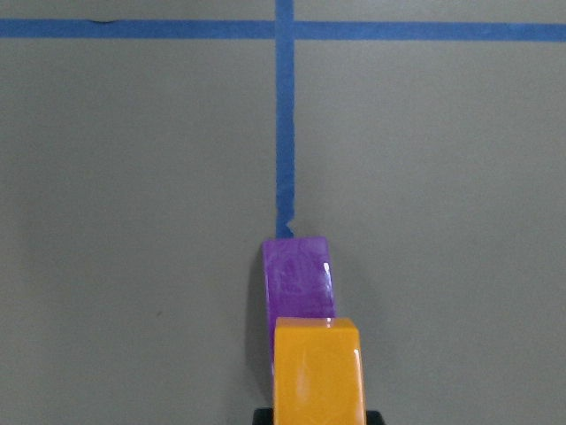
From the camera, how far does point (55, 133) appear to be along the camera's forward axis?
0.698 ft

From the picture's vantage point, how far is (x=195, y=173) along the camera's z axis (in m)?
0.214

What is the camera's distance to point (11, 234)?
21.1 centimetres

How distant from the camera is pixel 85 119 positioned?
0.214 m

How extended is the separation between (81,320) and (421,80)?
0.218 m

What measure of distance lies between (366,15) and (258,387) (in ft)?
0.671

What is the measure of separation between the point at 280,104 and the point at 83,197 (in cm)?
11.4

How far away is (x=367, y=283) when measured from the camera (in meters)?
0.216

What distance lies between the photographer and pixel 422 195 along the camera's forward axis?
218mm

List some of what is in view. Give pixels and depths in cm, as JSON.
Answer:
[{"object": "orange trapezoid", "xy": [318, 367], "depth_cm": 14.7}, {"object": "purple block", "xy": [297, 275], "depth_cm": 19.3}]

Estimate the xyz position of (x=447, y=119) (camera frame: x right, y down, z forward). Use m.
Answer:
(0.088, -0.049, 0.219)

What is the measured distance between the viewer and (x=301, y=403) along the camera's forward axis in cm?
14.3

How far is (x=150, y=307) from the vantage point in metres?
0.212

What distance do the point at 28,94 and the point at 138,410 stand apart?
0.174m

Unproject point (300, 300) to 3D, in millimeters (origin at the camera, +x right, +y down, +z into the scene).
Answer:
(7, 42, 190)
